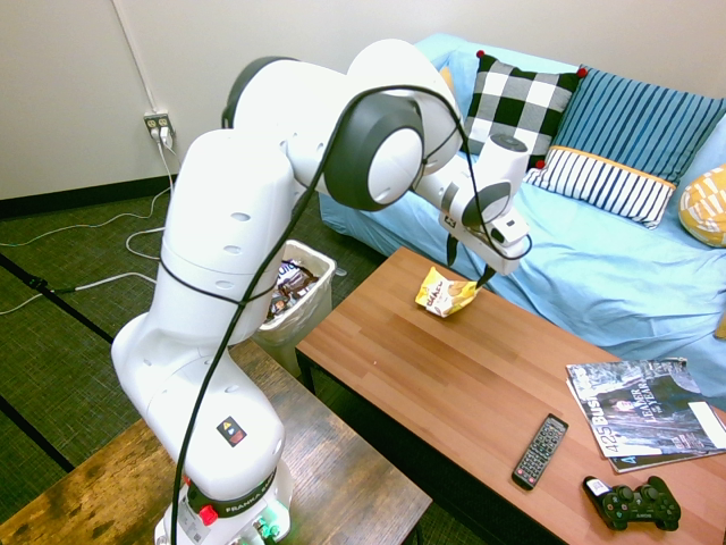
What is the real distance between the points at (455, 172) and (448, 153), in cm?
19.9
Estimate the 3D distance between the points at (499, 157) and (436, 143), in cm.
25.2
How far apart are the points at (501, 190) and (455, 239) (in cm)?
24.4
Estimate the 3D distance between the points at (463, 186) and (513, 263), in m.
0.22
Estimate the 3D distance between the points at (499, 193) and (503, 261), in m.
0.18
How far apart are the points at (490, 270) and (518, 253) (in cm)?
8.1
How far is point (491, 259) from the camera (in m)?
0.88
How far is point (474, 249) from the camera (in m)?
0.91
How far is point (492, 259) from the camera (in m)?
0.88
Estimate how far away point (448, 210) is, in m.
0.75
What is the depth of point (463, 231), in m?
0.92
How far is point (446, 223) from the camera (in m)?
0.95
